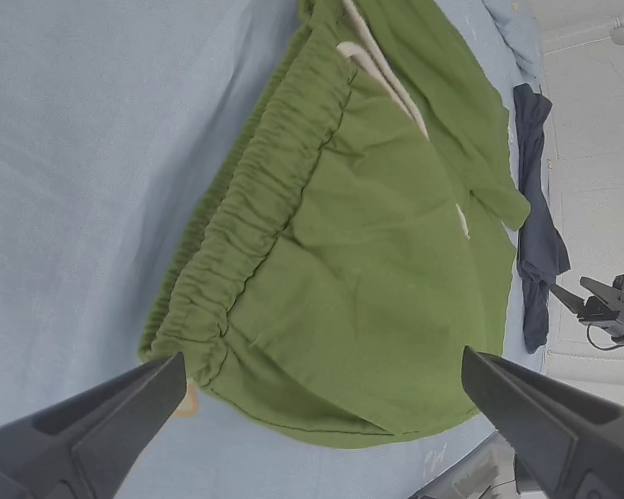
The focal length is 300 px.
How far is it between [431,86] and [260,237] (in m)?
0.180

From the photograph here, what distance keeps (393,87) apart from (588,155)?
111.5 cm

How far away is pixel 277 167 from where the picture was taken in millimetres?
121

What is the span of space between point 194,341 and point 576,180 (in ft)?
3.950

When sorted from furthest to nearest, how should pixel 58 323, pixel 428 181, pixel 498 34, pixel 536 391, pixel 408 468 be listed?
1. pixel 498 34
2. pixel 408 468
3. pixel 428 181
4. pixel 58 323
5. pixel 536 391

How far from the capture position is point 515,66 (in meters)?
0.630

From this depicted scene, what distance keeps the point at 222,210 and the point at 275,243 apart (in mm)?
27

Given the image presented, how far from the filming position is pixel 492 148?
0.907 ft

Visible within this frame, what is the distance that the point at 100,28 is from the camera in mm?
91

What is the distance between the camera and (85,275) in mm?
99

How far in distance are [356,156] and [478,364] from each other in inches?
4.02

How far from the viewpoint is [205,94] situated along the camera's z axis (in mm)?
125

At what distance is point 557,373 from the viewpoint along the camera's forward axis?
748 millimetres

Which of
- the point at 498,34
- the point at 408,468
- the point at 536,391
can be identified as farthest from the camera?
the point at 498,34

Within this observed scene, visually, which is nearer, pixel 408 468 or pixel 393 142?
pixel 393 142

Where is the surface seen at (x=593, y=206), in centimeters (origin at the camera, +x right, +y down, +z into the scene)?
(91.8, -10.9, 75.0)

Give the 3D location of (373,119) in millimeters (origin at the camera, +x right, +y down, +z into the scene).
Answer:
(31, -64, 139)

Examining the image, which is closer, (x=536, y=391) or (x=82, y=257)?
(x=536, y=391)

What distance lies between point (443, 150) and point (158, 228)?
23.1cm

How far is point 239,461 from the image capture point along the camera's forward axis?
0.140 metres

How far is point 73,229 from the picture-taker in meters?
0.095

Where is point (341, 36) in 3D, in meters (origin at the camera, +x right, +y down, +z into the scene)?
(0.015, -0.114, 0.138)

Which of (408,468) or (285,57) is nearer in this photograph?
(285,57)
